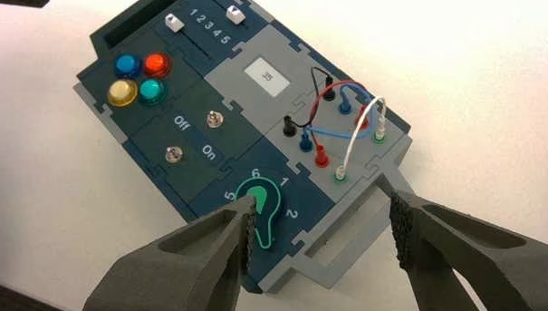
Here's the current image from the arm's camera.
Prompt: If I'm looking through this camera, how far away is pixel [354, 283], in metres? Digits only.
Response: 0.410

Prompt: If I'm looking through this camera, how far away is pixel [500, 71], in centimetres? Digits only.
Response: 47.2

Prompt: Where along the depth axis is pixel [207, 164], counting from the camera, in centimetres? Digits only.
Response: 38.5

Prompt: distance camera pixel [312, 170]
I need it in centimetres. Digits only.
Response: 36.9

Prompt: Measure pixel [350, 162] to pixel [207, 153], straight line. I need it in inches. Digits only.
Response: 5.5

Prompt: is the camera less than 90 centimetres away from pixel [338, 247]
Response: Yes

